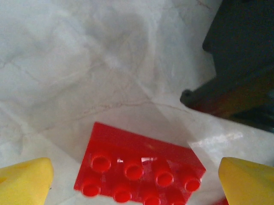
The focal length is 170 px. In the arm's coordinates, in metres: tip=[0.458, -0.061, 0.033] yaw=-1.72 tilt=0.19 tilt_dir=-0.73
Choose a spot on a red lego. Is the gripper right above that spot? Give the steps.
Red lego: at (137, 171)
Spot straight below the gripper: (136, 166)
Error right in the picture ≈ -0.001 m
Error up in the picture ≈ 0.006 m, after correcting for the viewing angle (in raw pixels, the point is below the landing spot)
Picture right, in the arm's axes = (cos(yaw), sin(yaw)) = (cos(-1.72), sin(-1.72)) = (-0.149, -0.989)
Picture up, in the arm's axes = (-sin(yaw), cos(yaw)) = (0.989, -0.149)
Move = error right × picture right + error up × picture up = -0.001 × (-0.149, -0.989) + 0.006 × (0.989, -0.149) = (0.006, 0.000) m
Goal = tip + move = (0.458, -0.061) + (0.006, 0.000) = (0.464, -0.061) m
Distance to move = √(0.006² + 0.000²) = 0.006 m
Lined up (within 0.02 m)? 0.006 < 0.02, so yes
